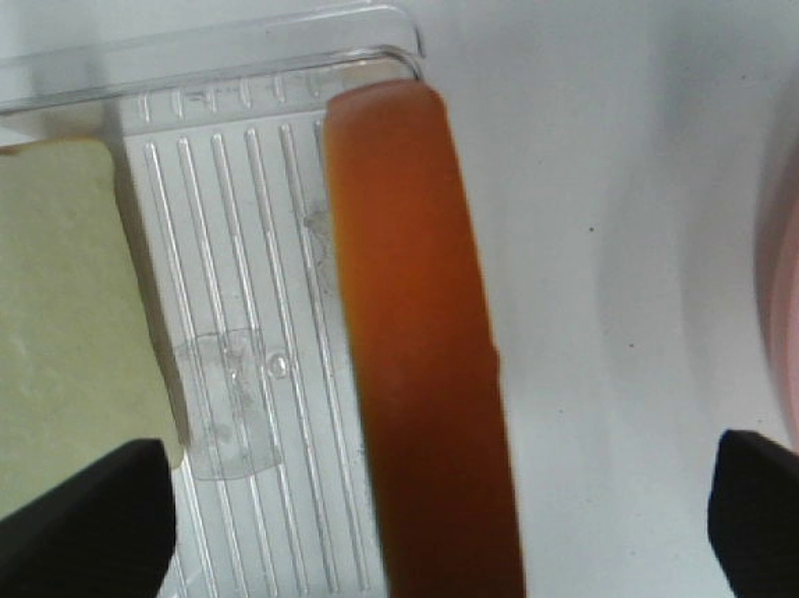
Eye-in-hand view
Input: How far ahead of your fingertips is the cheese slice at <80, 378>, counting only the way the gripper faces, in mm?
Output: It's 69 millimetres.
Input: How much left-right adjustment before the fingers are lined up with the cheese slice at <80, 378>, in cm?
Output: Approximately 9.8 centimetres to the left.
